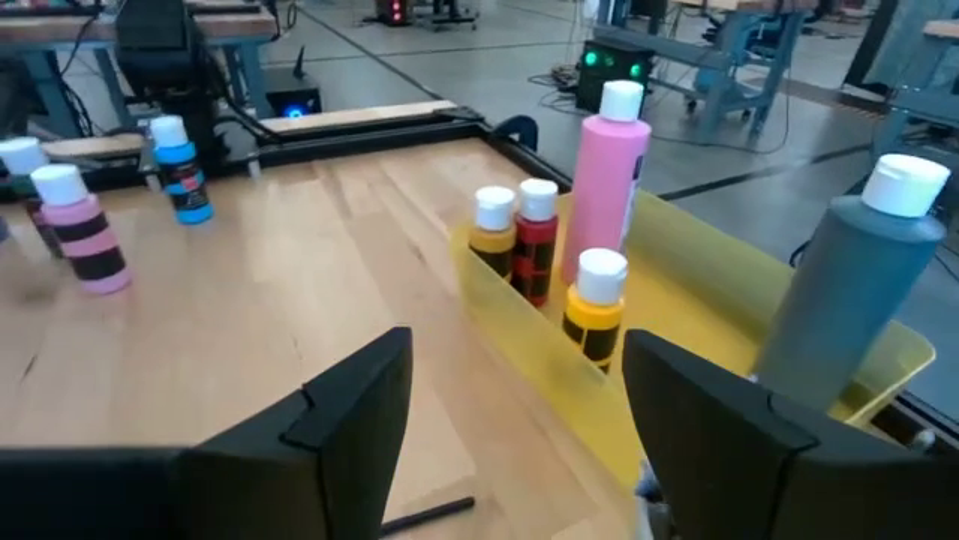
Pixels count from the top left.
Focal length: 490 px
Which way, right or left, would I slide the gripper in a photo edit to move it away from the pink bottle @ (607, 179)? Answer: Left
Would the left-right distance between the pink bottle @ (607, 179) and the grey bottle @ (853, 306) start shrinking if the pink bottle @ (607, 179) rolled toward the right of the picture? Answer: Yes
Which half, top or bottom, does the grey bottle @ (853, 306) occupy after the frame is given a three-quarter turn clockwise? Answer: Top
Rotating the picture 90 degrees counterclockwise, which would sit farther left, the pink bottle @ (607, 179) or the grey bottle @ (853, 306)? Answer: The pink bottle
